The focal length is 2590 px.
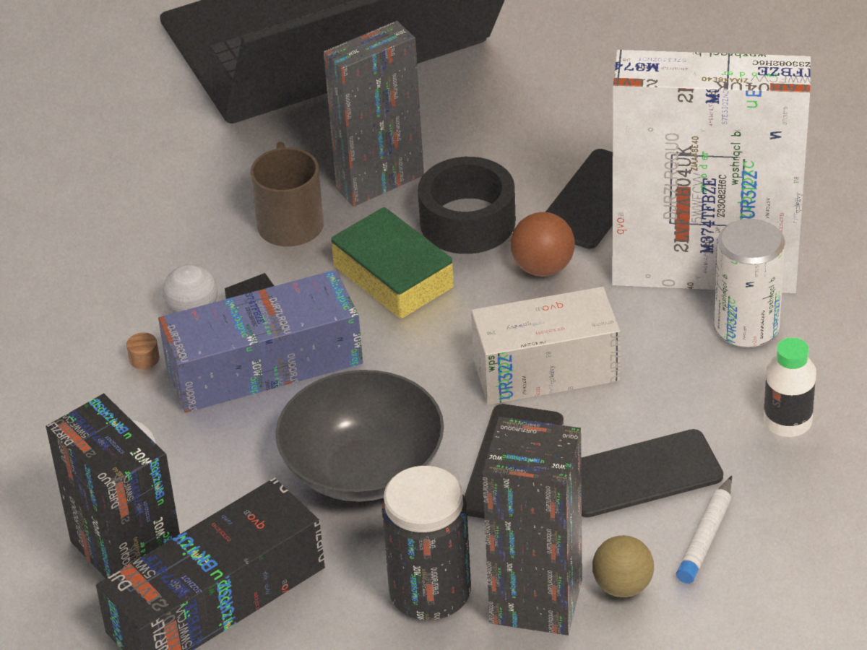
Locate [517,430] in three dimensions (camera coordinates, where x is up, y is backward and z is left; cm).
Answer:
(-9.2, -225.5, -7.3)

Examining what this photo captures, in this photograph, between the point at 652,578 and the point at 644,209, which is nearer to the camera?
the point at 652,578

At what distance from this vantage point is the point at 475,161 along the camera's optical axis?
276.2 centimetres

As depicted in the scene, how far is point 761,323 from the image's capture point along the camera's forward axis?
2.583 m

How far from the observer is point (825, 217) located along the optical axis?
2.744m

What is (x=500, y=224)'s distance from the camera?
8.914ft

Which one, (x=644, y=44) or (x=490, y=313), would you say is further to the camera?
(x=644, y=44)

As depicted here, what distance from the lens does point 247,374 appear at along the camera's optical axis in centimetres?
257.0

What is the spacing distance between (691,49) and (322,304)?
630mm

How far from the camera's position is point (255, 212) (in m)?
2.756

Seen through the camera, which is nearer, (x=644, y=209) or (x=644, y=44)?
(x=644, y=209)

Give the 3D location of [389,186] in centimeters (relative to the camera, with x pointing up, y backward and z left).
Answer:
(15.0, -280.2, 4.8)

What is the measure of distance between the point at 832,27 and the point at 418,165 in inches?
20.99

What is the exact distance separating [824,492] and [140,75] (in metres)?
0.981

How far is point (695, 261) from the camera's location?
2.646 meters

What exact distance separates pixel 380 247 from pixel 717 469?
0.443 meters

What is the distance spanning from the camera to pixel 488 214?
2700mm

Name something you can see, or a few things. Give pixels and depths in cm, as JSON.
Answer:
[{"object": "ball", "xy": [542, 244], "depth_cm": 265.1}]
